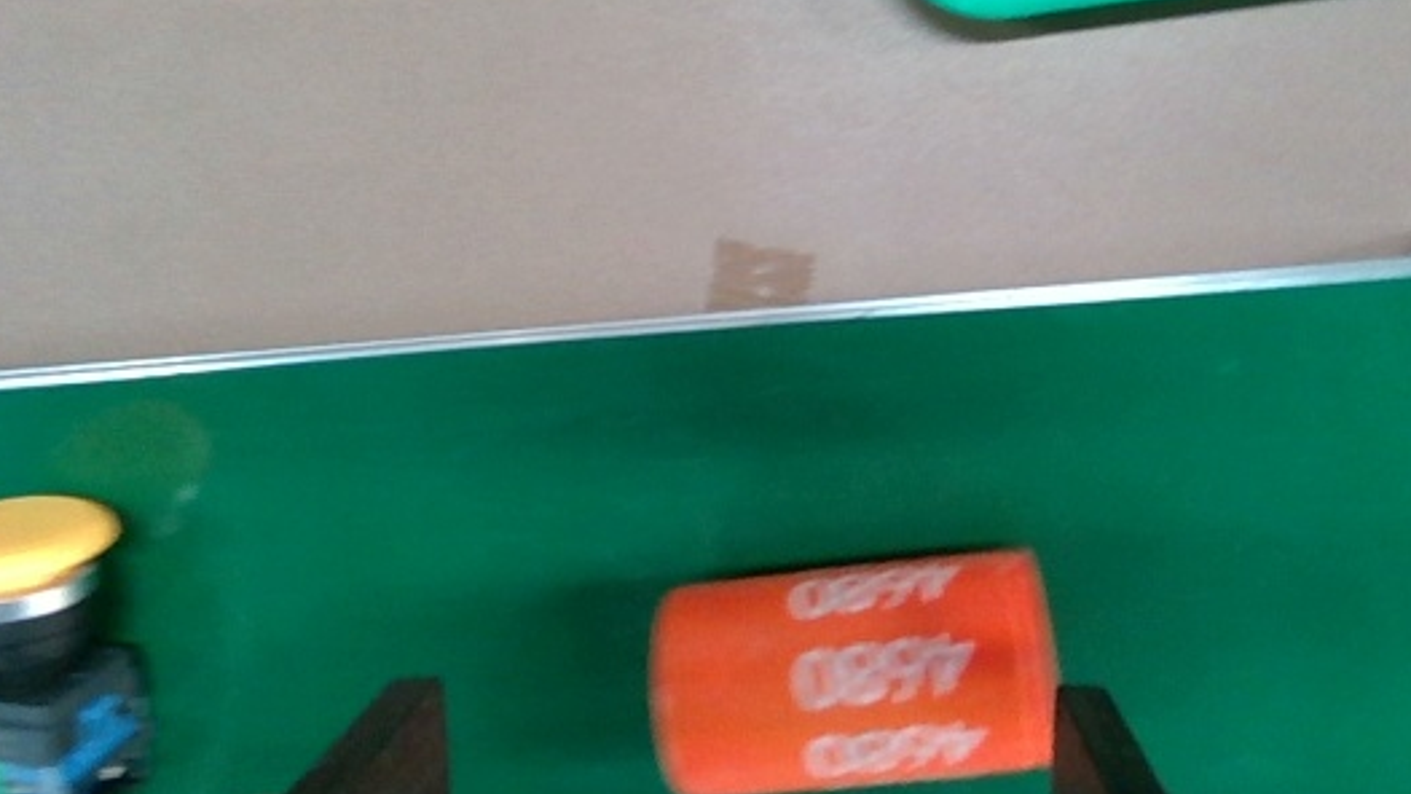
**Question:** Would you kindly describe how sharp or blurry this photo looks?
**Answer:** The photo looks somewhat blurry and soft.

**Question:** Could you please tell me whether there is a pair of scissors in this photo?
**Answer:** No, there isn't.

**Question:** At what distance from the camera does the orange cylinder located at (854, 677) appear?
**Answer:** 20.2 cm

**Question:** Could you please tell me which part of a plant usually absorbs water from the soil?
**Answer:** The roots

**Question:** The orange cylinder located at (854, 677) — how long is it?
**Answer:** 8.0 cm

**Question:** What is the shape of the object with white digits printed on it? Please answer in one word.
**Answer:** Cylinder

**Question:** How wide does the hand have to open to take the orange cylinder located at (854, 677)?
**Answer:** 4.3 cm

